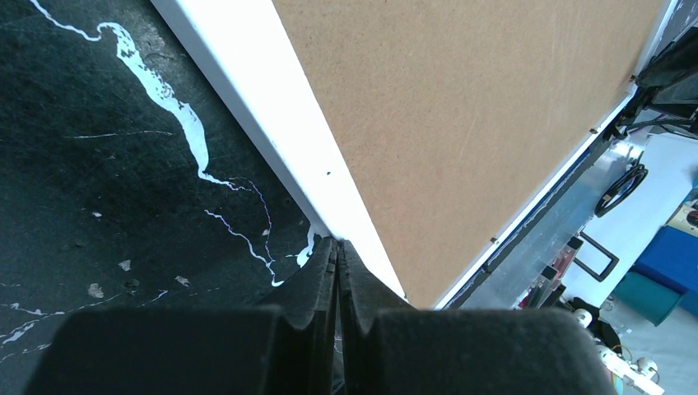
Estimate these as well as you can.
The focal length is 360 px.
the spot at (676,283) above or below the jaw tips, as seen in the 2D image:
below
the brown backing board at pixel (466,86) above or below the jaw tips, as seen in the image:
above
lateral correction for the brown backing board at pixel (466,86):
right
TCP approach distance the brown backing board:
3 inches
